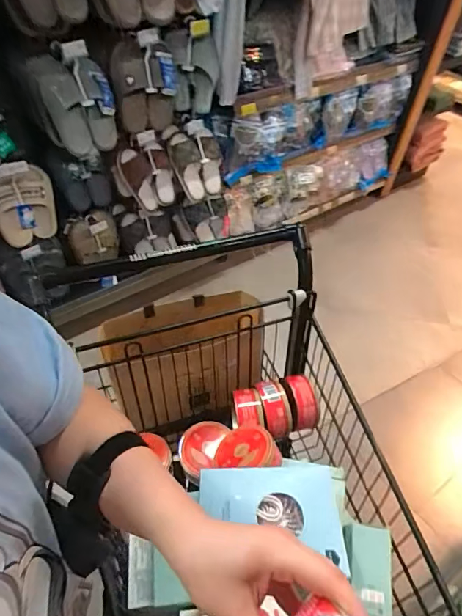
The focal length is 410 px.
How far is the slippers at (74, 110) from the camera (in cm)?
142.4
